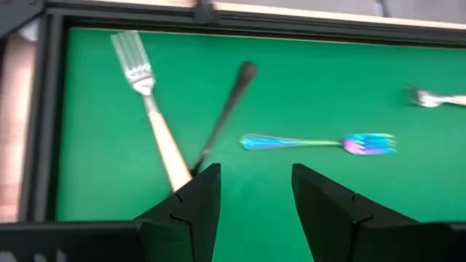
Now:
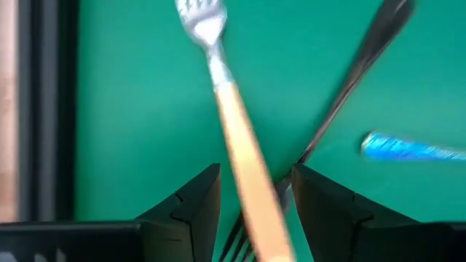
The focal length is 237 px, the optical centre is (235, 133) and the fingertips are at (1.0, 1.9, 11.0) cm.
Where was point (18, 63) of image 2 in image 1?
[29, 110]
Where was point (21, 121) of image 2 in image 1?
[27, 148]
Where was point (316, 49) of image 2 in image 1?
[208, 93]
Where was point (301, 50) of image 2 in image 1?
[199, 94]
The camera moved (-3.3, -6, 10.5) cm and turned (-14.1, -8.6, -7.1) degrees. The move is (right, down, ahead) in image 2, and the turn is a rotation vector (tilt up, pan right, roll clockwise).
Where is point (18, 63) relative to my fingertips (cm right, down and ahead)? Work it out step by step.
Same point in image 1: (29, 110)
Lens distortion: small
With the camera's turn undone = (29, 110) rotated by (14.1, 8.6, 7.1) degrees = (81, 32)
Shift in x = 81 − 18 = 63 px
Pixels from centre = 81 − 235 = -154 px
Depth = (focal length × move right − pixels from centre × move ahead) ÷ shift = (237 × (-3.3) − (-154) × 10.5) ÷ 63 = (-782.1 − (-1617)) ÷ 63 = 834.9 ÷ 63 = 13.3 cm
Right of the camera ≈ -12.4 cm
Down from the camera ≈ -4.0 cm
From the fingertips = (right, down, depth) − fingertips = (-12.4, -4.0, 13.3) − (1.0, 1.9, 11.0) = (-13.4, -5.9, 2.3) cm
Between the fingers? no
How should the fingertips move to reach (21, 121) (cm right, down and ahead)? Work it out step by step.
Same point in image 1: (27, 148)
Lens distortion: small
With the camera's turn undone = (27, 148) rotated by (14.1, 8.6, 7.1) degrees = (82, 69)
Shift in x = 82 − 21 = 61 px
Pixels from centre = 82 − 235 = -153 px
Depth = (focal length × move right − pixels from centre × move ahead) ÷ shift = (237 × (-3.3) − (-153) × 10.5) ÷ 61 = (-782.1 − (-1606.5)) ÷ 61 = 824.4 ÷ 61 = 13.5 cm
Right of the camera ≈ -12.4 cm
Down from the camera ≈ -0.7 cm
From the fingertips = (right, down, depth) − fingertips = (-12.4, -0.7, 13.5) − (1.0, 1.9, 11.0) = (-13.4, -2.6, 2.5) cm
Between the fingers? no
